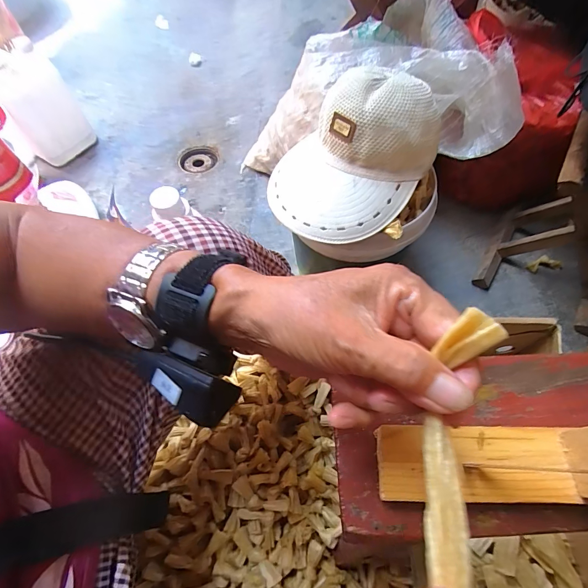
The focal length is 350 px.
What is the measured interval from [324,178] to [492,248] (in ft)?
1.593

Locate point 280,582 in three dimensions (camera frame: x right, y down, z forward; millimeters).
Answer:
(-16, 368, 428)

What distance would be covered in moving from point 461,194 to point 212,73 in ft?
3.121

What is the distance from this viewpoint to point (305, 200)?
0.539 metres

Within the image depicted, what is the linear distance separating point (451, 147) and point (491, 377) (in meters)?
0.627

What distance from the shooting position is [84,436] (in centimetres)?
31.2

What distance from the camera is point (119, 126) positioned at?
1.159 metres

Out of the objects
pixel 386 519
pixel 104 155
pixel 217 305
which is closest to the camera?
pixel 217 305

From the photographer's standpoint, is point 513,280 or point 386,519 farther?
point 513,280

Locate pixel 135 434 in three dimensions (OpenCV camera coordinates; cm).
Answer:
(-14.8, 13.3, 33.1)

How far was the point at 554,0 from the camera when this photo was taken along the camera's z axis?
28.98 inches

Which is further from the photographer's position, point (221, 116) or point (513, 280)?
point (221, 116)

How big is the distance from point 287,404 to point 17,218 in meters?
0.401

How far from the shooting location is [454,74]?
0.645 meters

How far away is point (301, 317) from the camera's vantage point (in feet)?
0.540

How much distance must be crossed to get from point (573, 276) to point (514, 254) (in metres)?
0.153

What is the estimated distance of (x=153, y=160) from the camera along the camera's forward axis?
110.4 cm

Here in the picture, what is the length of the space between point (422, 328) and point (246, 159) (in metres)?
0.909

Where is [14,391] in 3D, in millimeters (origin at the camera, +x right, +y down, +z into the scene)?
(-236, 83, 306)

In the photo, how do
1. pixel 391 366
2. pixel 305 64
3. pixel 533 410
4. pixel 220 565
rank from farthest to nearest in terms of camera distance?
pixel 305 64 > pixel 220 565 > pixel 533 410 > pixel 391 366

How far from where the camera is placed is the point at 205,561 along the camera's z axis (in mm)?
434

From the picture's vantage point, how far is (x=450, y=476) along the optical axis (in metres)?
0.143

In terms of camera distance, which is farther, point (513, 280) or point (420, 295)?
point (513, 280)
